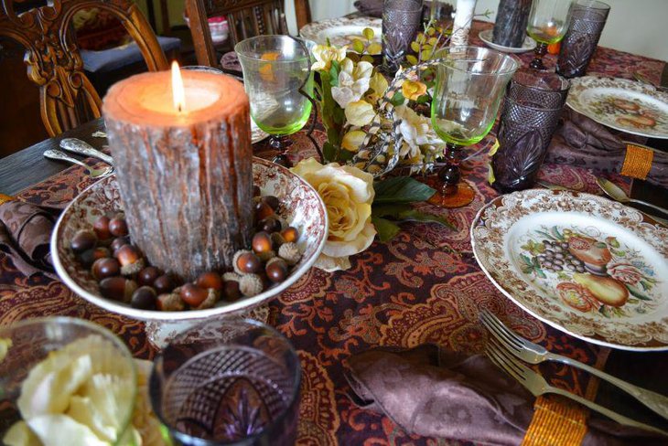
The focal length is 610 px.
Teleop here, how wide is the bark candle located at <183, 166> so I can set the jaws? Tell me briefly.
I'd say 93 mm.

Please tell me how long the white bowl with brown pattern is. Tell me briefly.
216 mm.

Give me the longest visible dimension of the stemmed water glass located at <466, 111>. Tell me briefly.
That's around 169 mm.

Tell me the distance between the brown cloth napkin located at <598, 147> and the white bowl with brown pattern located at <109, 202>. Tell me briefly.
It's about 542 mm.

